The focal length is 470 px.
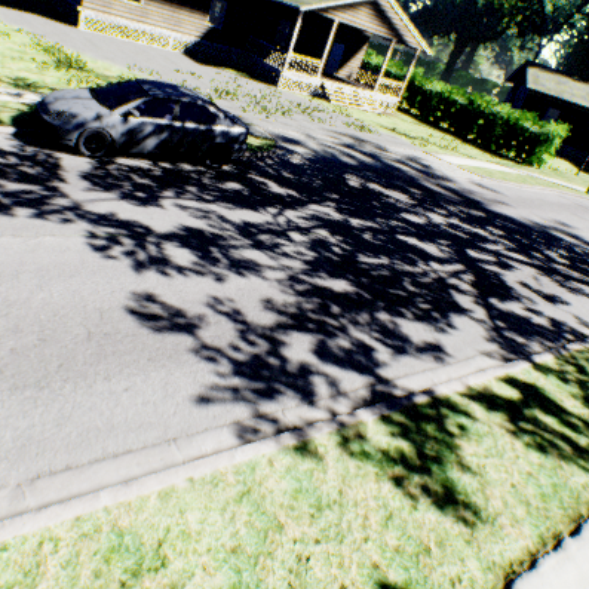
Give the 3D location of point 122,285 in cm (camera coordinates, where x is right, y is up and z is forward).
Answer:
(-244, 15, 667)

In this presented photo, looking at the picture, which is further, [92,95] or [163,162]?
[163,162]

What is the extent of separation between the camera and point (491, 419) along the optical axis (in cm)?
677

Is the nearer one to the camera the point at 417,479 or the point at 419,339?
the point at 417,479

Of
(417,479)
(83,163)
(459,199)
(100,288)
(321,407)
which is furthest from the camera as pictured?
(459,199)

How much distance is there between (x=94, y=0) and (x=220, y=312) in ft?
79.8

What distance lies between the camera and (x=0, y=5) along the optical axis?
22.5m

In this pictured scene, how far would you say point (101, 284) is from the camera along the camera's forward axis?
6.54 meters

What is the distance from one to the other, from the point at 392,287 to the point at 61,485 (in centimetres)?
672

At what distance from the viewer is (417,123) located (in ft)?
105

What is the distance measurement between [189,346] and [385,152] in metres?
16.3

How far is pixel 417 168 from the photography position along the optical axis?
1919 cm

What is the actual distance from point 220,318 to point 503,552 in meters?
4.13

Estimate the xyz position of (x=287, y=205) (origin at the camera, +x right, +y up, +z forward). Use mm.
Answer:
(-187, 2180, 11258)

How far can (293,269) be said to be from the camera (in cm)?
868

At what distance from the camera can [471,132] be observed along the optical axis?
32276 millimetres

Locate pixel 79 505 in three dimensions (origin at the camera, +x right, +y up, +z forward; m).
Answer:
(-1.74, -1.67, 4.01)

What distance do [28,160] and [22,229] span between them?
278cm

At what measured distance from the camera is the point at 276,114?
19999mm

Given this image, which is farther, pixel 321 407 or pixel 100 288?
pixel 100 288

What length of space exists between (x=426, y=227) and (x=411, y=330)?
5670mm

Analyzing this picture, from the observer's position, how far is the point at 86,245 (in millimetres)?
7184

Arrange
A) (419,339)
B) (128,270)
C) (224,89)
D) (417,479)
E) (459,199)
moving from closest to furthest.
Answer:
(417,479), (128,270), (419,339), (459,199), (224,89)
